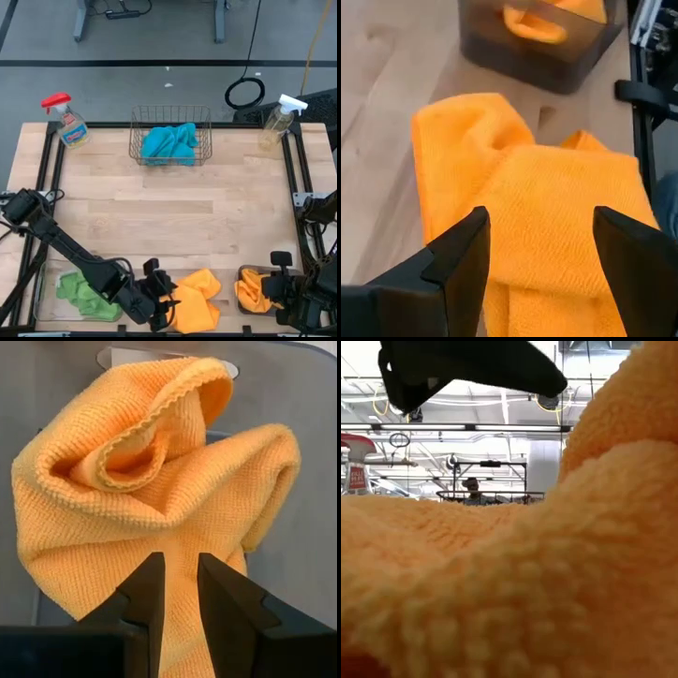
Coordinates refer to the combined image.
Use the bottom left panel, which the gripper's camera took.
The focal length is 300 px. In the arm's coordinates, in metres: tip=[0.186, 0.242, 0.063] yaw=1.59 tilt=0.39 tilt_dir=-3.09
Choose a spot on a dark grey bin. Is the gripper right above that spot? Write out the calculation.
Dark grey bin: pixel (321, 481)
Where the gripper would land: (177, 553)
Offset right in the picture: about 0.094 m
Offset up in the picture: about 0.040 m
Picture right, in the arm's axes = (cos(yaw), sin(yaw)) = (cos(1.59), sin(1.59)) = (-0.019, 1.000)
Picture up, in the arm's axes = (-sin(yaw), cos(yaw)) = (-1.000, -0.019)
Move = offset right * picture right + offset up * picture up = 0.094 * (-0.019, 1.000) + 0.040 * (-1.000, -0.019) = (-0.042, 0.093) m
New position = tip + move = (0.186, 0.242) + (-0.042, 0.093) = (0.144, 0.335) m
Length of the move = sqrt((-0.042)^2 + 0.093^2) = 0.102 m
Lined up (within 0.02 m)? 0.102 >= 0.02, so no
